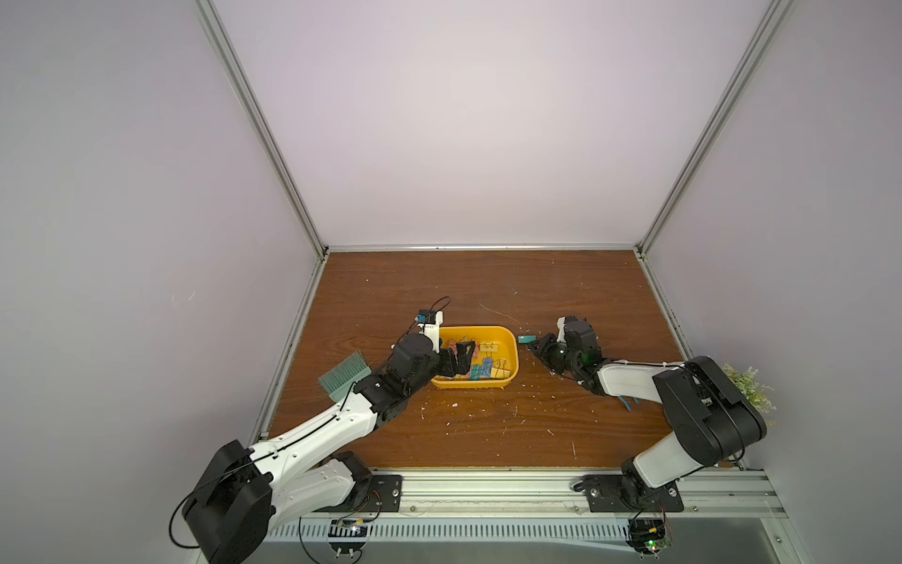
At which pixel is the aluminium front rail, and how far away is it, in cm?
(761, 496), 75.1 cm
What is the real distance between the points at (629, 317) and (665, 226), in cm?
34.6
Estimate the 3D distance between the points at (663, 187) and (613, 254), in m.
0.266
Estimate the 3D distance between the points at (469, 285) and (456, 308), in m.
0.101
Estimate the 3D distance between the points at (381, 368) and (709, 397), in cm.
54.3
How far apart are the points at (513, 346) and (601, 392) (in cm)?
27.6
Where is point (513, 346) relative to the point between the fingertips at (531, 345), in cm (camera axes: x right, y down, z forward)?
-5.4, -0.5, -3.7
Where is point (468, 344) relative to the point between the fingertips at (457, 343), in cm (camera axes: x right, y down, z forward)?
2.6, -1.1, -6.2
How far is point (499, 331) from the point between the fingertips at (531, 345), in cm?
9.9
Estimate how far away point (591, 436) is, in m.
0.823
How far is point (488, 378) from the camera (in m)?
0.911
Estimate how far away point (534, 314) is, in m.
1.070
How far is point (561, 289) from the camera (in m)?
1.114
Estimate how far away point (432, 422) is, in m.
0.851
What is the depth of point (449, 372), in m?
0.717
